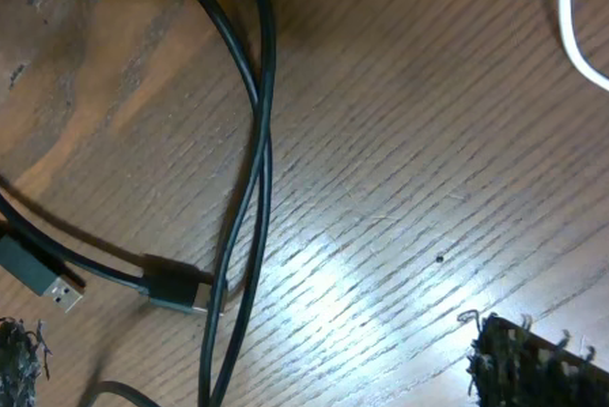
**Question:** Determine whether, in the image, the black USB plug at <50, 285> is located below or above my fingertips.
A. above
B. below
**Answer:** A

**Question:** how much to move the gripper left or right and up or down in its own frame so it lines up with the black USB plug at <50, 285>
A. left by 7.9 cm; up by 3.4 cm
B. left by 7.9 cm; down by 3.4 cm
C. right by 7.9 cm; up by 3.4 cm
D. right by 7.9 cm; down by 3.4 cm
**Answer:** B

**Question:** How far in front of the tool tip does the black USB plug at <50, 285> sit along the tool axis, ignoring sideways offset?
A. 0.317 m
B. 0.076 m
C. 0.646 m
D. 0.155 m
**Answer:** B

